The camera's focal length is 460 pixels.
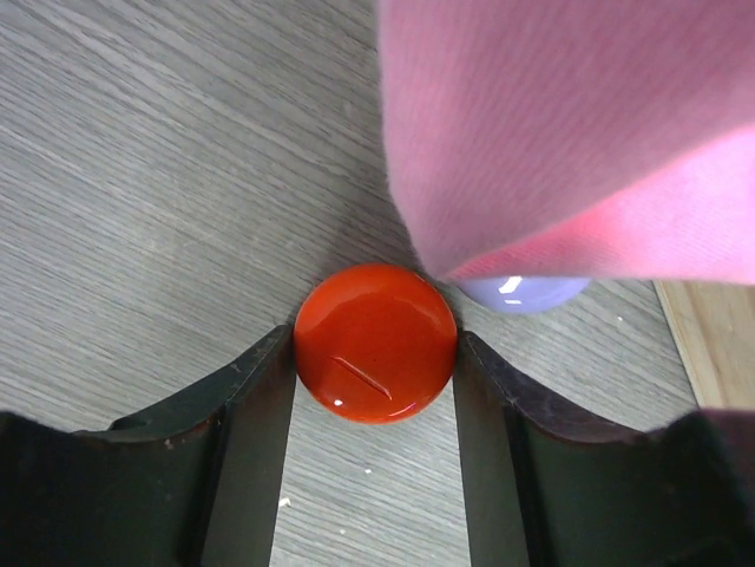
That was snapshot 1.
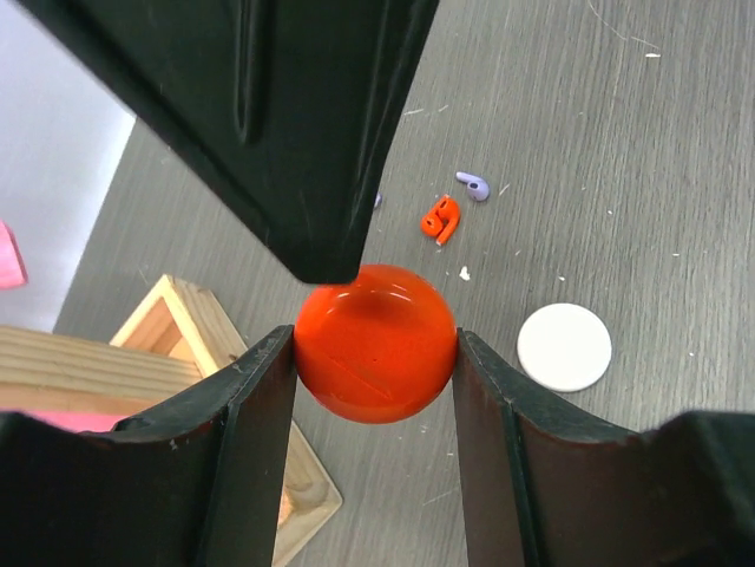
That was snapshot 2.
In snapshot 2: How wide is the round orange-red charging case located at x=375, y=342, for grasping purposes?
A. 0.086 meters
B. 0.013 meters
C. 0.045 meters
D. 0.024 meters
C.
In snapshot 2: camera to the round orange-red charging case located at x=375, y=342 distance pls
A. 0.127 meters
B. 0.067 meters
A.
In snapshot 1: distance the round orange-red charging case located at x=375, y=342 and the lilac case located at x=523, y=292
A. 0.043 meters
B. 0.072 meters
A.
